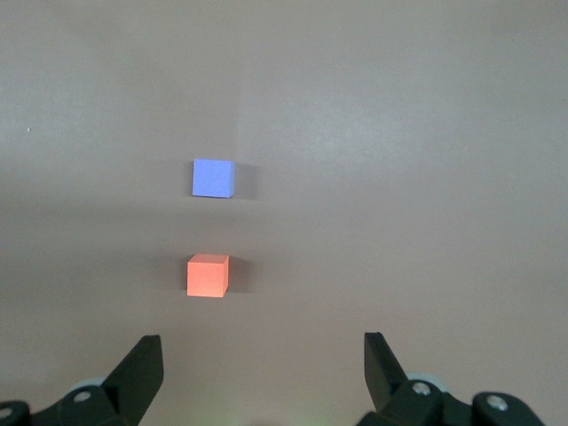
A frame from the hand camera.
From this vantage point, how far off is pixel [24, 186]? I'd estimate 627 mm.
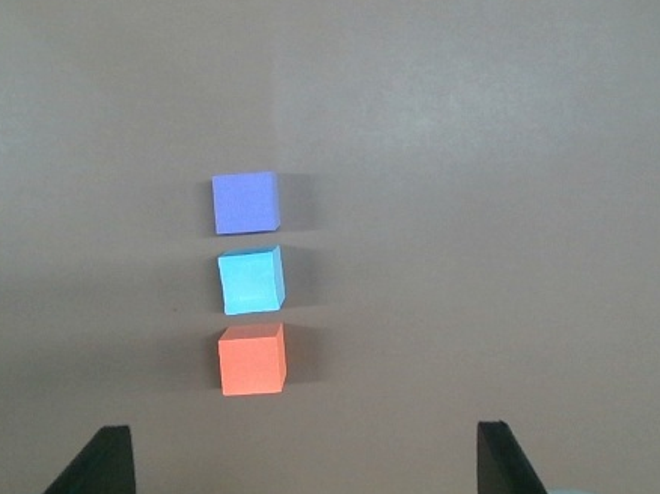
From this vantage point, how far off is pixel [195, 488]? I'd estimate 712 mm.
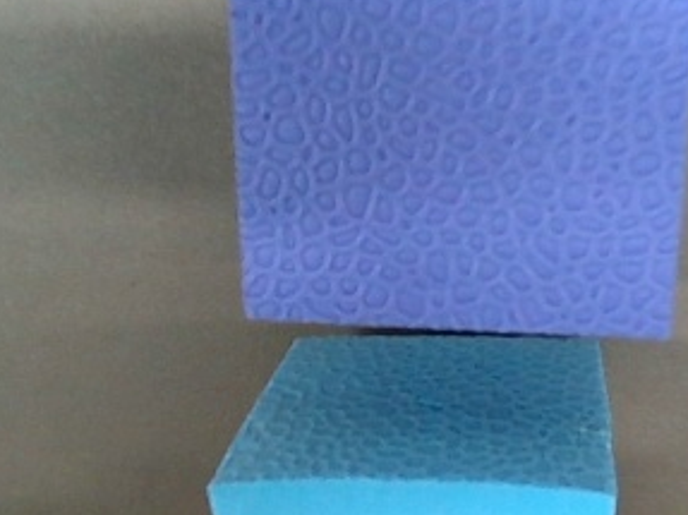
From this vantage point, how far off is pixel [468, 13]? I'd estimate 113 mm.
